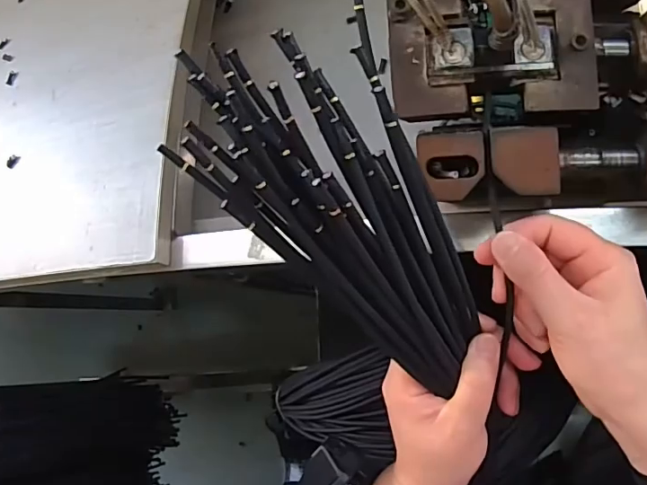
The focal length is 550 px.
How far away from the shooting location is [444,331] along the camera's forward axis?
10.48 inches

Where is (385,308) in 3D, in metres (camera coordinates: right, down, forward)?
(0.028, 0.030, 0.250)

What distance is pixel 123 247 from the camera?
38.5 centimetres

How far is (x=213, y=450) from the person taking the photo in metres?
1.107

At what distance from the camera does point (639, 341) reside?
23.2 centimetres

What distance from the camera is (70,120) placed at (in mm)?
433

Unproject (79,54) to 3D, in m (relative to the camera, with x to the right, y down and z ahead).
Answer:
(-0.229, -0.172, 0.449)

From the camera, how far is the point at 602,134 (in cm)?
29.8

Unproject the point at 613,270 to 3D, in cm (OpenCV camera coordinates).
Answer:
(14.1, 1.2, 24.4)

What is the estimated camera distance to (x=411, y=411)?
29.3 cm

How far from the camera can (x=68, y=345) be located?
4.584 feet

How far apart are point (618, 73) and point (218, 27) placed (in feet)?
1.295

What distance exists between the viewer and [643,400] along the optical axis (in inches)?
8.98
